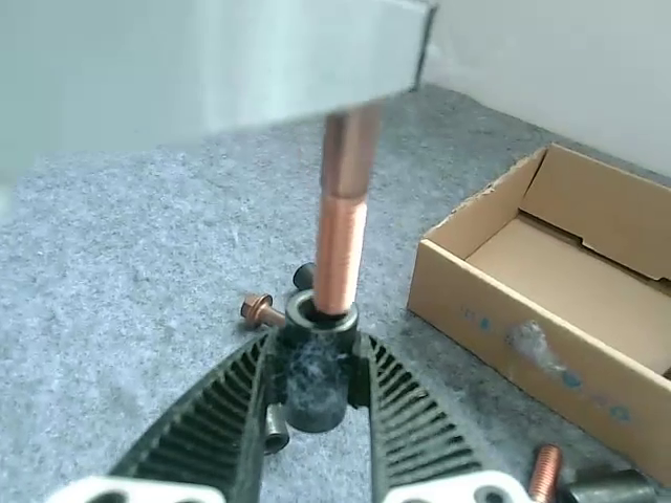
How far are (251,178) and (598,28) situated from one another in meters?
0.316

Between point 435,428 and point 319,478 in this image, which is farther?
point 319,478

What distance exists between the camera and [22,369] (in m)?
0.233

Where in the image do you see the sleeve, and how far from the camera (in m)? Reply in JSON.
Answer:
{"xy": [316, 383], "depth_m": 0.111}

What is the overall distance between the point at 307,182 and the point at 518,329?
0.212m

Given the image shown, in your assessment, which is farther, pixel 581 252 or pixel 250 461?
pixel 581 252

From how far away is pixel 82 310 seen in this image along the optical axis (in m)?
0.262

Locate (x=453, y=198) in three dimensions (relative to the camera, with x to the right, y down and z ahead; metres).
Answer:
(0.082, -0.041, 0.365)

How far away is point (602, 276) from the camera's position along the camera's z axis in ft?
0.991

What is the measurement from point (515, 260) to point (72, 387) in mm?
262

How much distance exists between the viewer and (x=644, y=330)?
27.0 centimetres

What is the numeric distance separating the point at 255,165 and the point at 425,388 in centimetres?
31.9

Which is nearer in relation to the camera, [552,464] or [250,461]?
[250,461]

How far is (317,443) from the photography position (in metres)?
0.212

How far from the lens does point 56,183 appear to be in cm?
35.1

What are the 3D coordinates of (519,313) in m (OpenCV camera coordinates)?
(0.078, 0.028, 0.214)

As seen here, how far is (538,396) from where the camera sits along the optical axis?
231 millimetres

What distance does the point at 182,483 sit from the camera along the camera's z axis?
7.6cm
